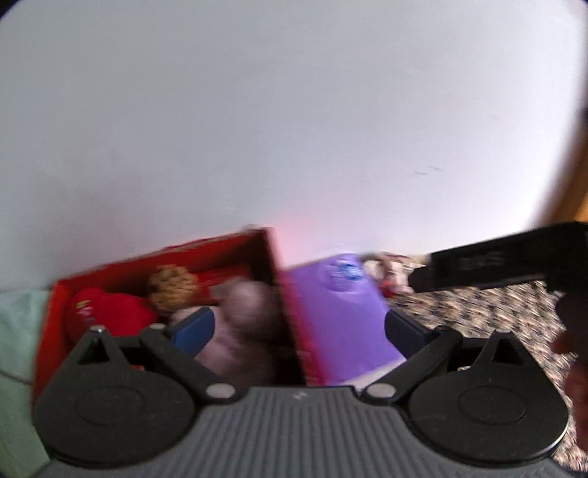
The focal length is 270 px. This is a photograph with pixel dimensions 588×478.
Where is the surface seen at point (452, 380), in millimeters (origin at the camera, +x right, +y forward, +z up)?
(40, 58, -36)

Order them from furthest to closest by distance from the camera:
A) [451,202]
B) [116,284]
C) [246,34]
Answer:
[451,202], [116,284], [246,34]

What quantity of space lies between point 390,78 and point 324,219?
0.611ft

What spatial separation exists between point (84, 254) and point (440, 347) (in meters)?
0.391

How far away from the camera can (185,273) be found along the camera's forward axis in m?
0.295

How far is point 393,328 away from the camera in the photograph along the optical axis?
0.121 metres

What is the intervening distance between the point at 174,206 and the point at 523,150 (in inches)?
20.73

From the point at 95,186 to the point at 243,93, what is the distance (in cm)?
19.0

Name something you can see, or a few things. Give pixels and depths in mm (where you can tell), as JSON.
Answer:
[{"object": "purple pack", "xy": [338, 316]}, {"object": "pale green cloth", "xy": [18, 331]}, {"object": "red plush", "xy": [110, 316]}, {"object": "pink plush toy", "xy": [246, 324]}, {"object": "red box", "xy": [55, 313]}, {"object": "pine cone", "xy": [173, 287], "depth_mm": 279}]

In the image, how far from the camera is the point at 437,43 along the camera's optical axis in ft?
0.654

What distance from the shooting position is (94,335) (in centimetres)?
7.5

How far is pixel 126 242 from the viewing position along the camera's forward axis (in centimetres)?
28.6

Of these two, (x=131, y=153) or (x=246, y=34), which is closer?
(x=246, y=34)

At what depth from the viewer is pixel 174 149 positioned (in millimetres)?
236

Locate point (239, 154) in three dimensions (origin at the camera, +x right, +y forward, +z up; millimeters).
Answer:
(-62, 257, 91)

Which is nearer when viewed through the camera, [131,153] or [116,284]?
[131,153]

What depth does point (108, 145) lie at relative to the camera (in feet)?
0.697

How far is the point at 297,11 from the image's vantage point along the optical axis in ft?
0.554
